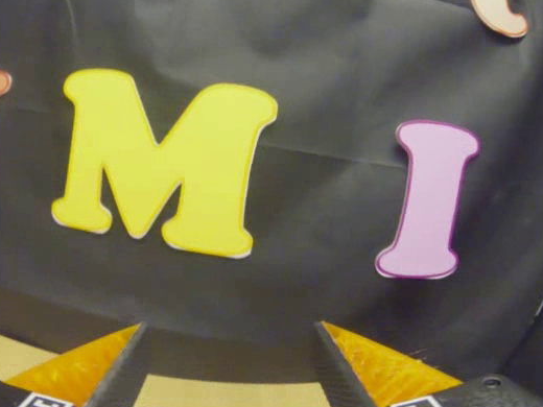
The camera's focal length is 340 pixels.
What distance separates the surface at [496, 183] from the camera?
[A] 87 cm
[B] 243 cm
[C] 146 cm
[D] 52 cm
D
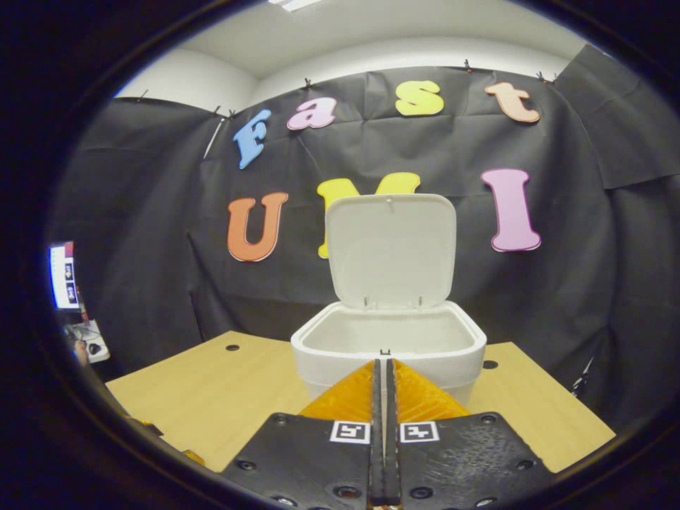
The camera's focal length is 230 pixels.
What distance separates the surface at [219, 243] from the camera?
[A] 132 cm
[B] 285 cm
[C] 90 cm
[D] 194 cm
C
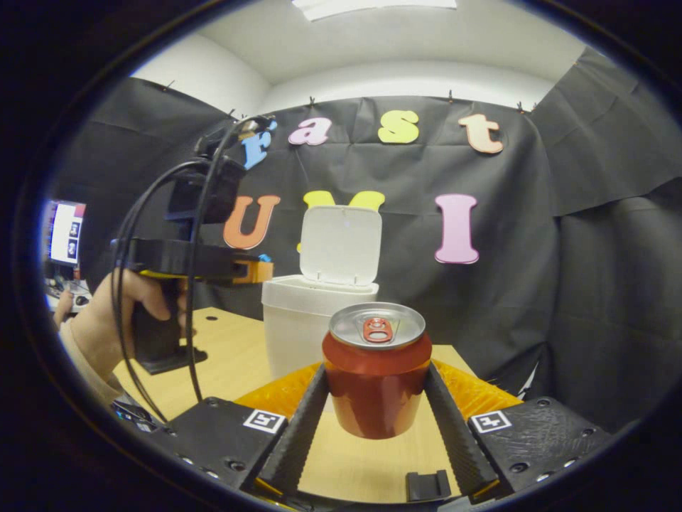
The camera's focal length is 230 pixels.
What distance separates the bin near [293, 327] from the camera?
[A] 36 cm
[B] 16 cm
A
